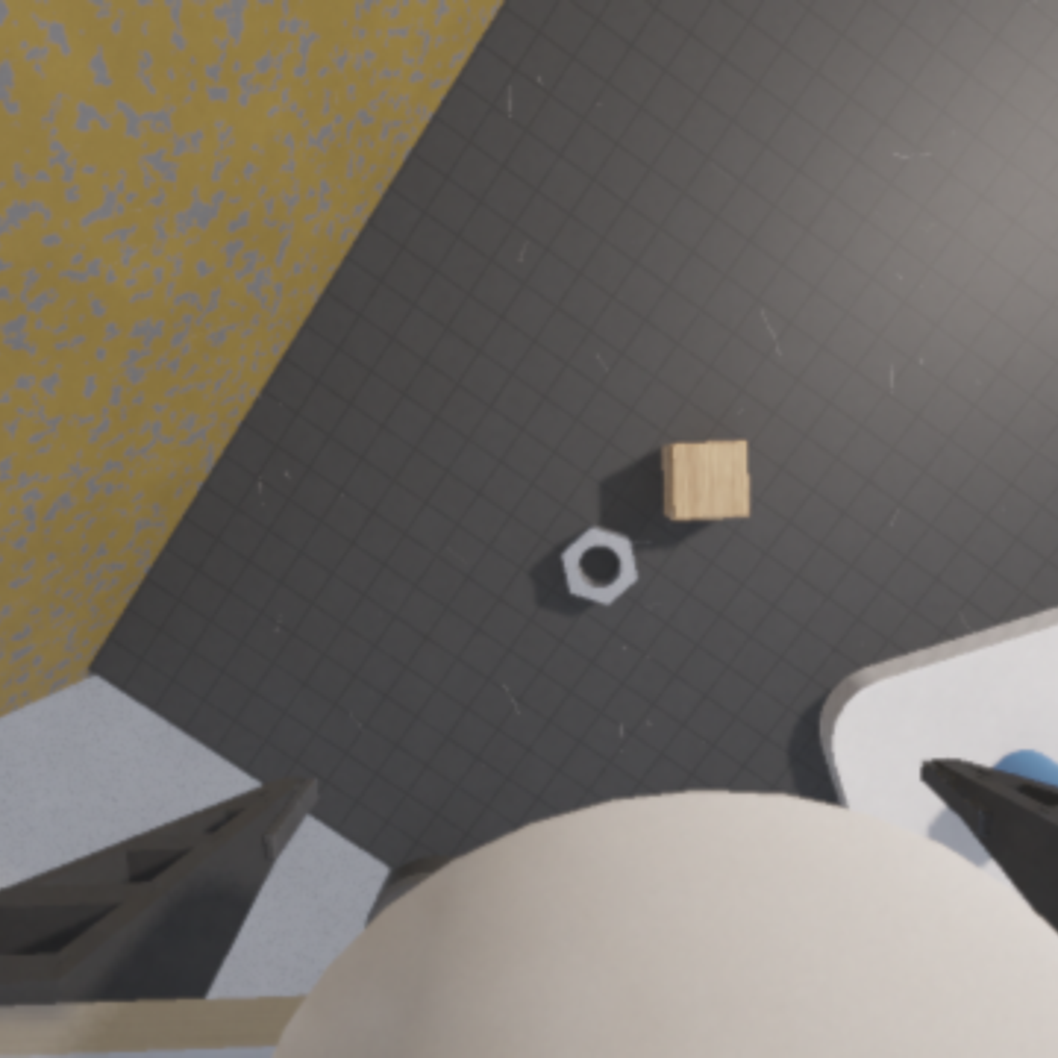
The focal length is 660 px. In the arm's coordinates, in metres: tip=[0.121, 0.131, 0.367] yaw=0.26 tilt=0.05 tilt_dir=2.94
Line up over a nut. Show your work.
Nut: pixel (601, 586)
Spot straight below the gripper: (600, 549)
Gap right in the picture ≈ -0.001 m
Gap up in the picture ≈ -0.018 m
Picture right, in the arm's axes = (cos(yaw), sin(yaw)) = (cos(0.26), sin(0.26)) = (0.966, 0.257)
Picture up, in the arm's axes = (-sin(yaw), cos(yaw)) = (-0.257, 0.966)
Move = gap right · picture right + gap up · picture up = -0.001 · (0.966, 0.257) + (-0.018) · (-0.257, 0.966) = (0.004, -0.018) m
Target = tip + move = (0.121, 0.131) + (0.004, -0.018) = (0.125, 0.113) m
Length of the move = √(0.004² + (-0.018)²) = 0.018 m
Lined up before moving (within 0.02 m)? 0.018 < 0.02, so yes
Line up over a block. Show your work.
Block: pixel (706, 480)
Spot straight below the gripper: (600, 549)
Gap right in the picture ≈ 0.056 m
Gap up in the picture ≈ 0.042 m
Picture right, in the arm's axes = (cos(yaw), sin(yaw)) = (cos(0.26), sin(0.26)) = (0.966, 0.257)
Picture up, in the arm's axes = (-sin(yaw), cos(yaw)) = (-0.257, 0.966)
Move = gap right · picture right + gap up · picture up = 0.056 · (0.966, 0.257) + 0.042 · (-0.257, 0.966) = (0.043, 0.055) m
Target = tip + move = (0.121, 0.131) + (0.043, 0.055) = (0.164, 0.186) m
Length of the move = √(0.043² + 0.055²) = 0.070 m
Lined up before moving (within 0.02 m)? 0.070 ≥ 0.02, so no
